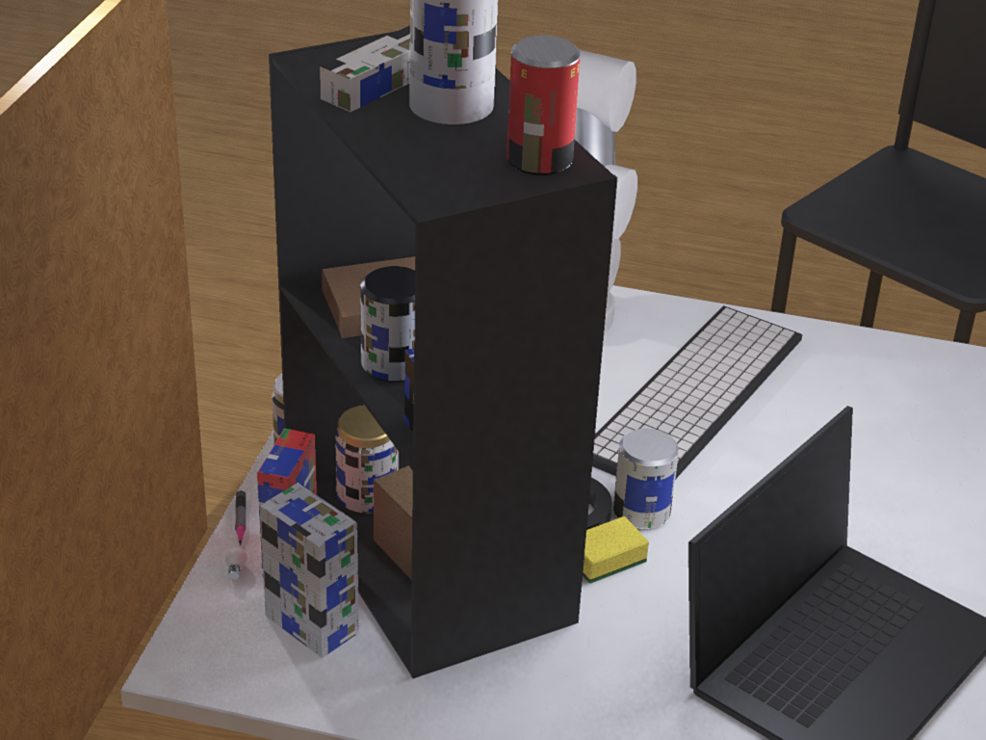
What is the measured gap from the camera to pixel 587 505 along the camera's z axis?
1.968 m

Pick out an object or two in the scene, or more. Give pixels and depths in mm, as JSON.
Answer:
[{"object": "marker", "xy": [240, 515], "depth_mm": 2191}, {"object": "box", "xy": [368, 72], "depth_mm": 1811}]

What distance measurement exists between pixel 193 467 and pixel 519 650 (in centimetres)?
118.4

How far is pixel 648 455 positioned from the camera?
2162 mm

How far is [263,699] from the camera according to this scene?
1.958 metres

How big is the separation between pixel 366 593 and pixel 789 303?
2.005 meters

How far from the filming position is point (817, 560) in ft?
6.999

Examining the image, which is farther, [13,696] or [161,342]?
[161,342]

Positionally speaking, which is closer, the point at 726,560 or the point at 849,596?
the point at 726,560

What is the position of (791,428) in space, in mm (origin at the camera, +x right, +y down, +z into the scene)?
(409, 80, 2399)

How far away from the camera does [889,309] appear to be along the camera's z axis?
3875 millimetres

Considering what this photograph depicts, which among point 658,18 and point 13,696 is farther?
point 658,18

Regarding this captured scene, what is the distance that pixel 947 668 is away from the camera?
79.49 inches

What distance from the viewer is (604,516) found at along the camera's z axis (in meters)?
2.196

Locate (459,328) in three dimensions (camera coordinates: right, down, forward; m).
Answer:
(-0.033, -0.041, 1.735)

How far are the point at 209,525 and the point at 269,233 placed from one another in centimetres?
102.6

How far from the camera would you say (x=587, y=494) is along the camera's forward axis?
1958 millimetres

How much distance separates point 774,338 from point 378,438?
2.277 feet
